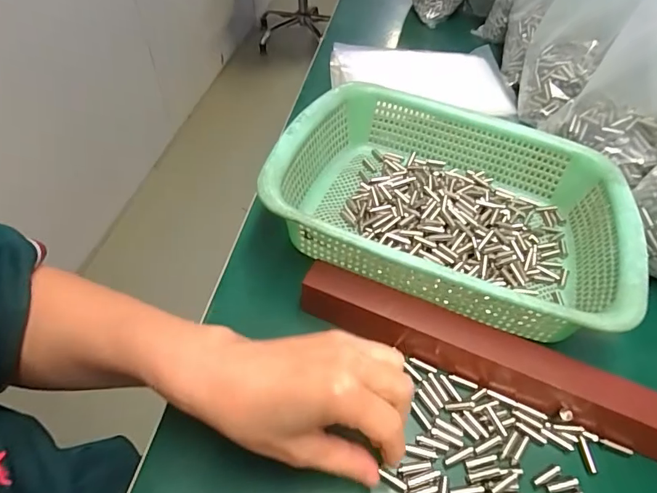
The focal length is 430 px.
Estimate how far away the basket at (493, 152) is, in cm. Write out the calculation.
Edges: (264, 162), (648, 290)
Real span: about 36.2 cm
Span in pixels = sqrt((648 - 264)^2 + (290 - 162)^2) = 405 px
Distance from the camera = focal length * real span / span in pixels = 430 * 36.2 / 405 = 38.4 cm
